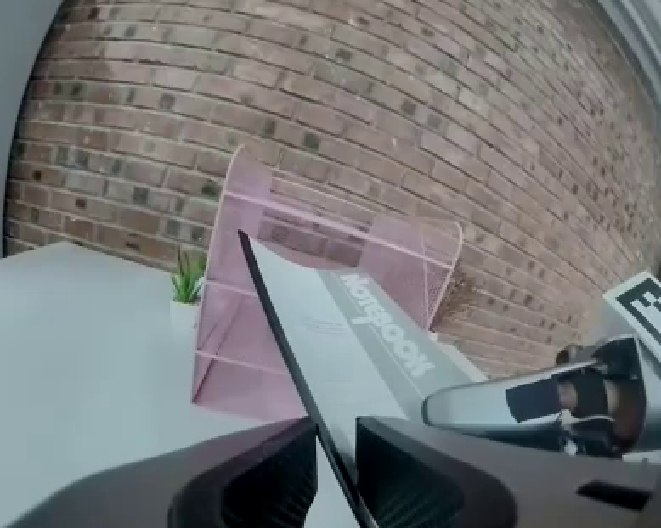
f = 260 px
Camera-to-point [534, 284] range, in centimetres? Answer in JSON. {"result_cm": 80.0}
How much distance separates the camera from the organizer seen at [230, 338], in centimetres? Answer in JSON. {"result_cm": 24.8}
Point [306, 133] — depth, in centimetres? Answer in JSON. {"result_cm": 57.1}
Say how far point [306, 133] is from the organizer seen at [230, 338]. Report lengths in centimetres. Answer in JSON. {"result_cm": 50.2}
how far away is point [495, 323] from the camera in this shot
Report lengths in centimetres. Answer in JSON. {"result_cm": 80.5}
